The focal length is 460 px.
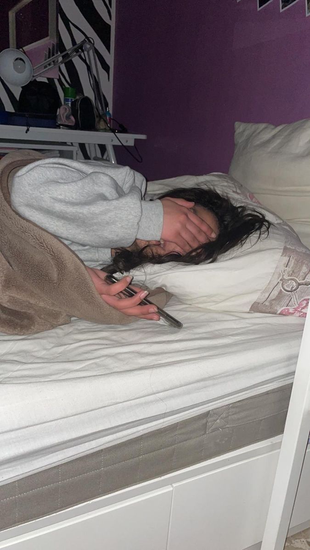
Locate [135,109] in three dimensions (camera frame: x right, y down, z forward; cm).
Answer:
(-11, -91, 250)

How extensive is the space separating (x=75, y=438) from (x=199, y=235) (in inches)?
19.4

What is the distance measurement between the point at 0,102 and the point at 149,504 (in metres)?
2.43

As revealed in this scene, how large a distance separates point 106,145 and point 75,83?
2.39ft

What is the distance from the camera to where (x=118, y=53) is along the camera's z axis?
268 cm

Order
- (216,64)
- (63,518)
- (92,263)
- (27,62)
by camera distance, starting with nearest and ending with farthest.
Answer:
(63,518) < (92,263) < (216,64) < (27,62)

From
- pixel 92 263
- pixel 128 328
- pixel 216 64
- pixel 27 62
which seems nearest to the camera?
pixel 128 328

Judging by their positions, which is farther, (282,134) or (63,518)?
(282,134)

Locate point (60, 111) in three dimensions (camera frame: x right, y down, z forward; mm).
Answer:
(-463, -807, 2248)

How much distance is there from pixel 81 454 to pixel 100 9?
271 centimetres

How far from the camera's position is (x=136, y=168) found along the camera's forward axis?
258cm

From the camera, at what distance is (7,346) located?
746 mm

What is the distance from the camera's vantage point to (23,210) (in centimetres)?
84

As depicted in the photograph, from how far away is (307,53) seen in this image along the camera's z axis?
1294 mm

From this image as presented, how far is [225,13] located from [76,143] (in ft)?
4.84

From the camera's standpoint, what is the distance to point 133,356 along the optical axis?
0.73 meters

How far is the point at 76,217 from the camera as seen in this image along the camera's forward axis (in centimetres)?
84

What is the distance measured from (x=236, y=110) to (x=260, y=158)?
1.83ft

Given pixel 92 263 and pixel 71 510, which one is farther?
pixel 92 263

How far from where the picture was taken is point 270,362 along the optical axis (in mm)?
783

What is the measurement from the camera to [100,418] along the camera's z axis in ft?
2.13

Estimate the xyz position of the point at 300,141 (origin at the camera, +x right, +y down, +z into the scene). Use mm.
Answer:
(350, -320, 1099)
